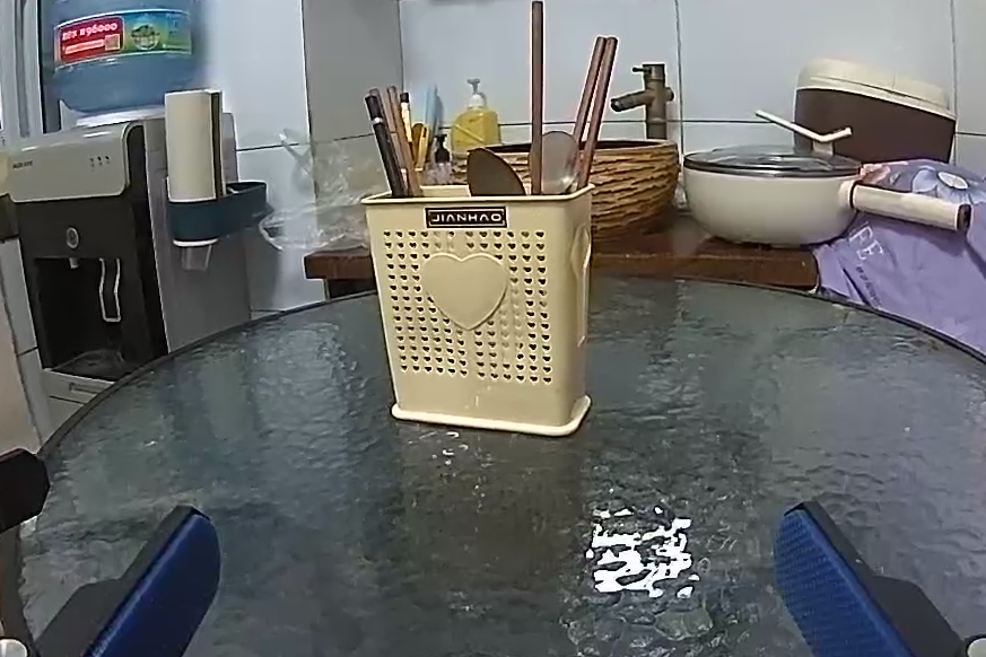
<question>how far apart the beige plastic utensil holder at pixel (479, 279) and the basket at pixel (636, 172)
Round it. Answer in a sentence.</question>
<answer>Measured in 3D, the distance from the beige plastic utensil holder at pixel (479, 279) to the basket at pixel (636, 172) is 65 cm.</answer>
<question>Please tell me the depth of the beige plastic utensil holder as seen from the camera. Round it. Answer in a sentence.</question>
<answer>The beige plastic utensil holder has a depth from the camera of 43 cm.</answer>
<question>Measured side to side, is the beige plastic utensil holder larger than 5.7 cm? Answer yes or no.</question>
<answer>Yes</answer>
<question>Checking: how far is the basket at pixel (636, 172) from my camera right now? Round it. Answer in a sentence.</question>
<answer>The camera sees the basket at pixel (636, 172) at a depth of 102 cm.</answer>
